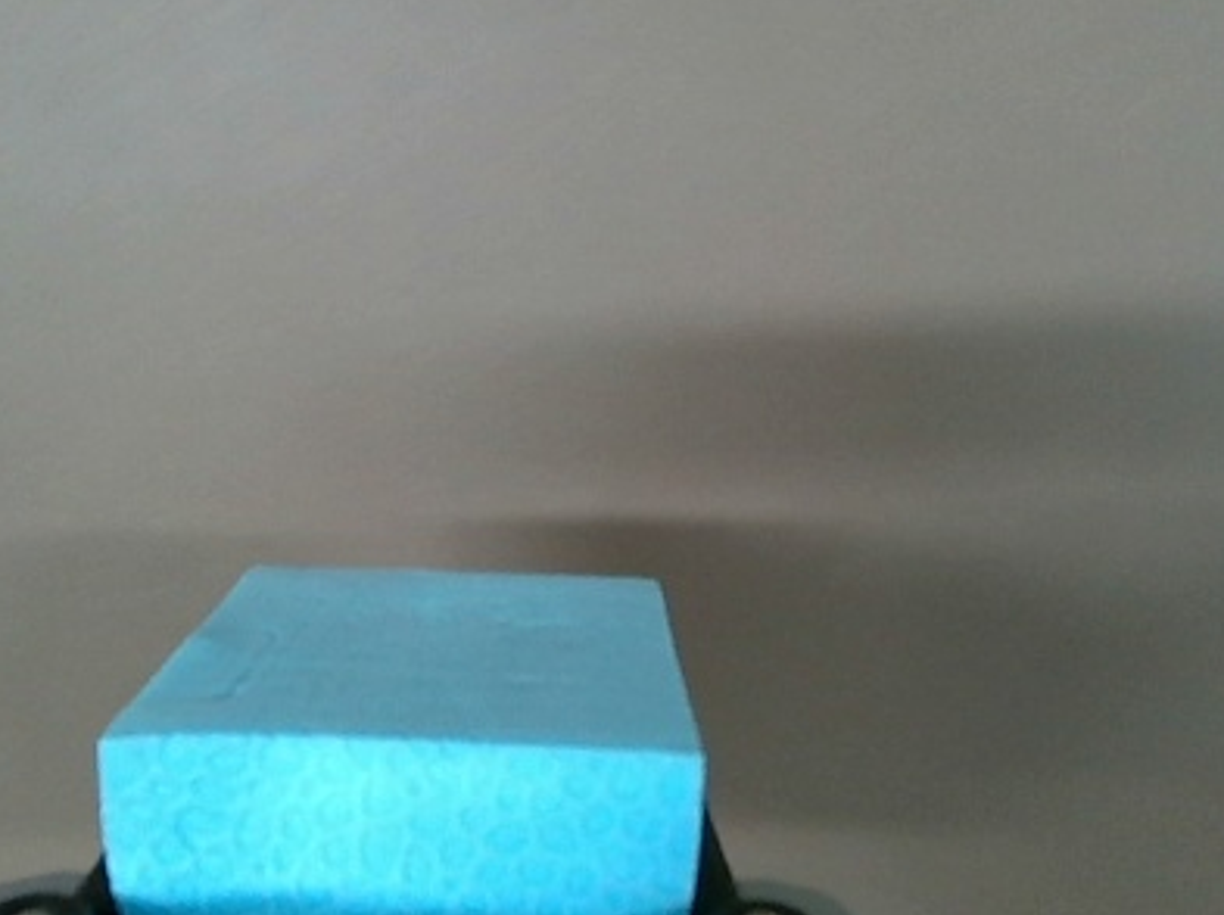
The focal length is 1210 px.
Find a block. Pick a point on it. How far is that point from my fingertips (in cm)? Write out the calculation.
Where the fingertips would meet: at (439, 816), depth ≈ 16.4 cm
Block: at (403, 795), depth ≈ 12.2 cm
Forward = object depth - fingertip depth = 12.2 - 16.4 = -4.2 cm
Right of the fingertips ≈ -0.1 cm
Down from the fingertips ≈ -1.7 cm
Straight-line distance = √(forward² + right² + down²) = √((-4.2)² + (-0.1)² + (-1.7)²) = 4.5 cm
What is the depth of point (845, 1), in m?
0.24
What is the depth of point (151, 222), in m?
0.26
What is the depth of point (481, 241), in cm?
25.7
